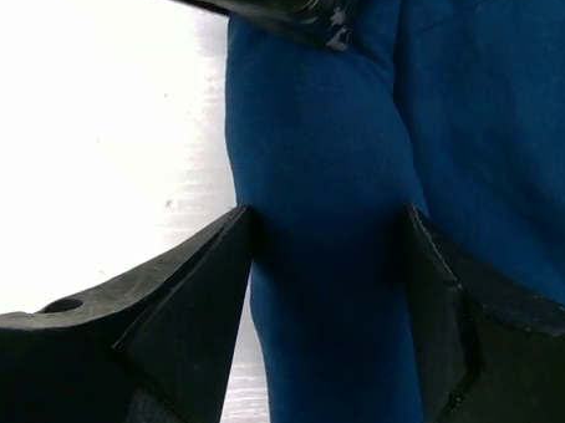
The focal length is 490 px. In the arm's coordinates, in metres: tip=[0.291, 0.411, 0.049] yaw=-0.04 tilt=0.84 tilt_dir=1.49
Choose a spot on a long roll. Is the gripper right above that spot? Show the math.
Long roll: pixel (327, 151)
Going straight down, the gripper lands at: (326, 221)
Gap right in the picture: about 0.000 m
Gap up in the picture: about 0.021 m
Picture right, in the arm's axes = (cos(yaw), sin(yaw)) = (cos(-0.04), sin(-0.04)) = (0.999, -0.040)
Picture up, in the arm's axes = (-sin(yaw), cos(yaw)) = (0.040, 0.999)
Move = gap right * picture right + gap up * picture up = 0.000 * (0.999, -0.040) + 0.021 * (0.040, 0.999) = (0.001, 0.021) m
New position = tip + move = (0.291, 0.411) + (0.001, 0.021) = (0.292, 0.432) m
Length of the move = sqrt(0.001^2 + 0.021^2) = 0.021 m
Lined up (within 0.02 m)? 0.021 >= 0.02, so no
